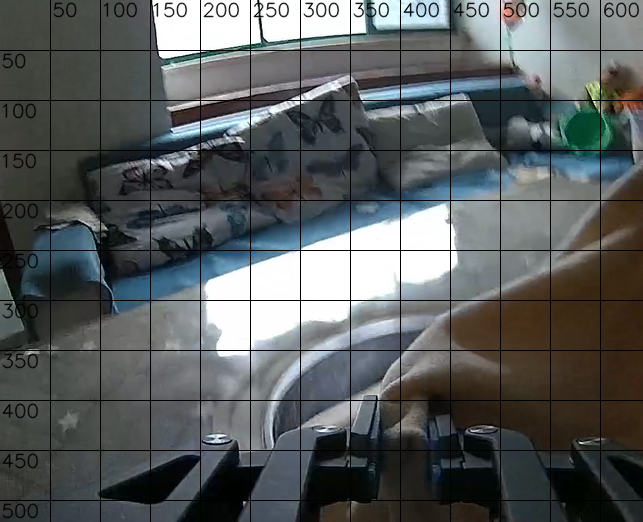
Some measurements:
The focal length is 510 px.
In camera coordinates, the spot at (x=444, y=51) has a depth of 3.1m.
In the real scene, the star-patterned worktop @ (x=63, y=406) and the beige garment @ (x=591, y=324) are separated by 0.5m, point to point.
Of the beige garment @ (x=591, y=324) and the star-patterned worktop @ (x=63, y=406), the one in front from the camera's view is the beige garment.
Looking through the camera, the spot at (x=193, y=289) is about 0.6m away.
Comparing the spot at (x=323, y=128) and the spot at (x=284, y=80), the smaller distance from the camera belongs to the spot at (x=323, y=128).
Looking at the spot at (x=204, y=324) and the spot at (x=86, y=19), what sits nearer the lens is the spot at (x=204, y=324).
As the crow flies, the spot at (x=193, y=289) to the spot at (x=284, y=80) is 2.4m.
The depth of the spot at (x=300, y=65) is 2.8m.
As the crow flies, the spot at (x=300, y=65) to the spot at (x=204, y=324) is 2.5m.
